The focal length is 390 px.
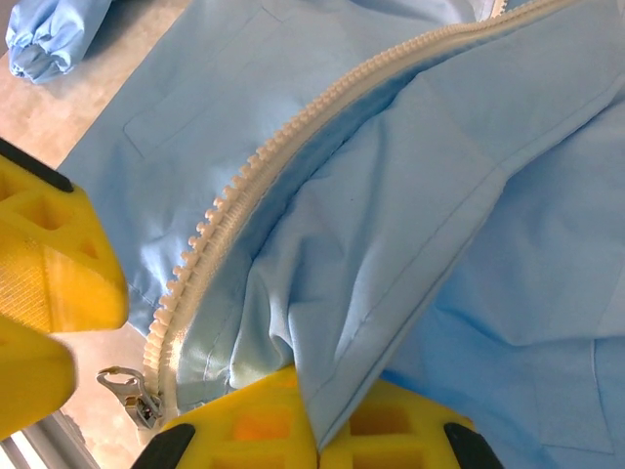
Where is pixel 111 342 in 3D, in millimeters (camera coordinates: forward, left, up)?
(284, 150, -77)

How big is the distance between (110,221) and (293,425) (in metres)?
0.28

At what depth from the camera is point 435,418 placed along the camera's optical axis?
0.07 m

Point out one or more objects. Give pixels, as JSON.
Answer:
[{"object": "zipper", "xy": [254, 161]}]

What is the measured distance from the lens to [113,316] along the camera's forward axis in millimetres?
97

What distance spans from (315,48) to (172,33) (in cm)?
15.6

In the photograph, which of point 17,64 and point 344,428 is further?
point 17,64

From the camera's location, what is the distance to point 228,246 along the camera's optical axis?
85 mm

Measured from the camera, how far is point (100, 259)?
0.10m

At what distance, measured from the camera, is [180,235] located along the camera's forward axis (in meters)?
0.27

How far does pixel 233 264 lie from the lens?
8.7 centimetres

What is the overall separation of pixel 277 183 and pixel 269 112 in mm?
193

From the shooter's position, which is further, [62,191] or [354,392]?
[62,191]

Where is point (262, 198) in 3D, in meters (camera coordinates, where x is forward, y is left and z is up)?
(0.090, 0.012, 0.009)

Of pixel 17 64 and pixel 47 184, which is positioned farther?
pixel 17 64

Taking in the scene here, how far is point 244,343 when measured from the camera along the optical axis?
0.09 metres

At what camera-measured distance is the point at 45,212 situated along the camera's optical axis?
9.9 cm

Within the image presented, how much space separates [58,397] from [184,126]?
26.2 centimetres
